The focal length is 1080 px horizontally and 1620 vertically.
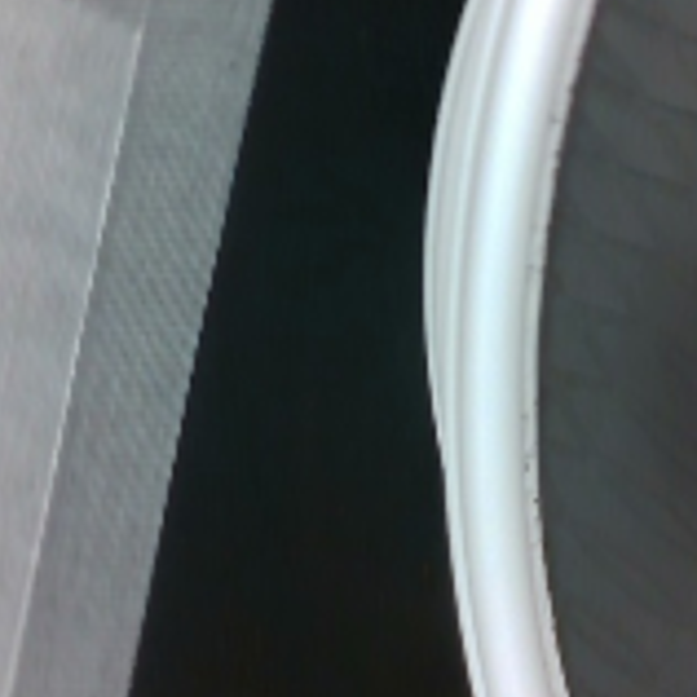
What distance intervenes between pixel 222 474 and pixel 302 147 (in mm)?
85

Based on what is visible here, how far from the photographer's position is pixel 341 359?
396 mm

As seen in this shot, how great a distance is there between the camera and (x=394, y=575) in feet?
1.313

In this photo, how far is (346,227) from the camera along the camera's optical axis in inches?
15.47

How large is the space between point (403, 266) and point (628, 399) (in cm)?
17.8

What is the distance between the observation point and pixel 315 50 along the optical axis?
389mm

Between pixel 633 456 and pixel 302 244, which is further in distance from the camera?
pixel 302 244

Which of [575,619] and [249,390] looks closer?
[575,619]

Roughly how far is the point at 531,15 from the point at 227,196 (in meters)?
0.205

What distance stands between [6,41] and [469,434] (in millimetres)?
246

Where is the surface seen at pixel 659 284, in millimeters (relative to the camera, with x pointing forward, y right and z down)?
(218, 63, -9)

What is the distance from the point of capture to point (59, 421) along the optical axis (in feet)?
1.320

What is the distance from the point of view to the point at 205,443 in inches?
15.76

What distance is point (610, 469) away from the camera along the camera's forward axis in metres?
0.222

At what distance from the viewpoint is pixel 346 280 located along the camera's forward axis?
394 mm

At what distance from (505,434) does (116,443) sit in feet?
0.721

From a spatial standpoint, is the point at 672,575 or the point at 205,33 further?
the point at 205,33

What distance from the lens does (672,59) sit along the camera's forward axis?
0.702 ft

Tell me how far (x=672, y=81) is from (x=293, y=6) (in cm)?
19.9

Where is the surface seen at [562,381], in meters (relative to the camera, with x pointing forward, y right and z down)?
(0.221, 0.044, 0.004)

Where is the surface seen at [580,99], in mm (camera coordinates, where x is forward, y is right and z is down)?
(214, 46, -33)
